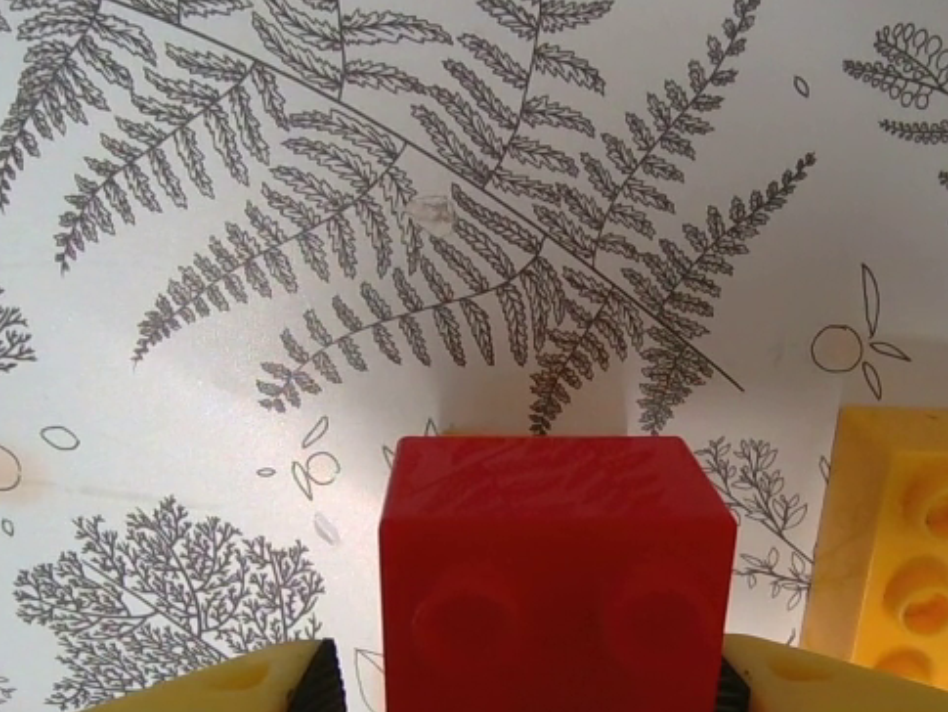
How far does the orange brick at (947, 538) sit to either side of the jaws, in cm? 6.1 centimetres to the right
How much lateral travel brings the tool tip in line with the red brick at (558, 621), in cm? 0.4 centimetres to the right
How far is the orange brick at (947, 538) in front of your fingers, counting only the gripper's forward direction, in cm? 1.8 centimetres
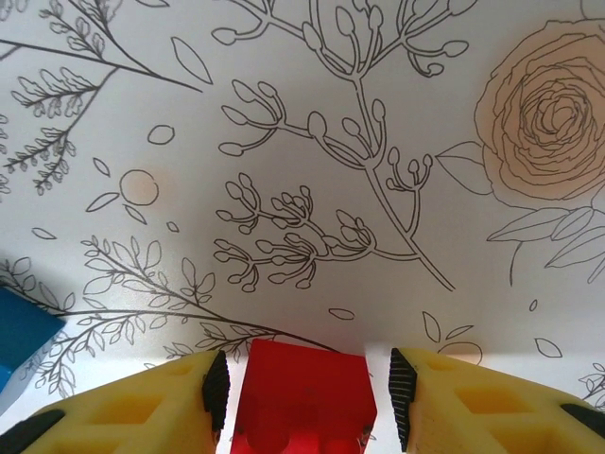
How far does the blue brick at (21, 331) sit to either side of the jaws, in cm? 7.0 centimetres to the left
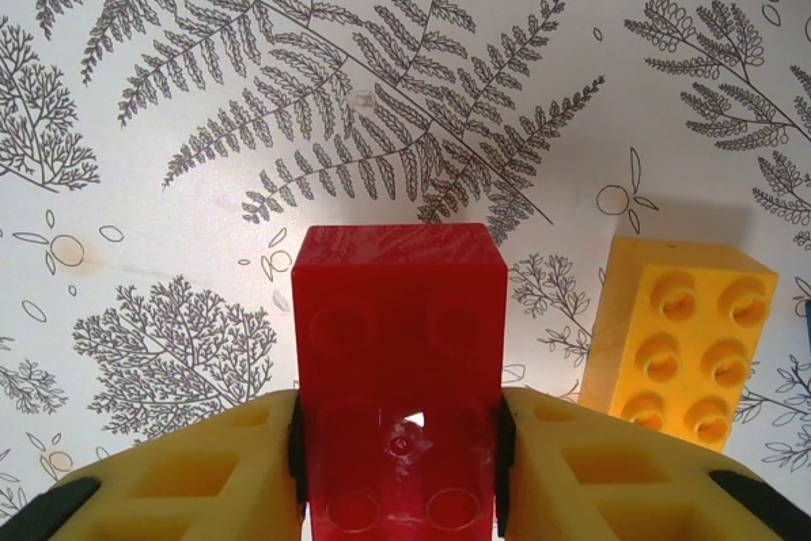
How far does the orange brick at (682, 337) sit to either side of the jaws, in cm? 6.7 centimetres to the right
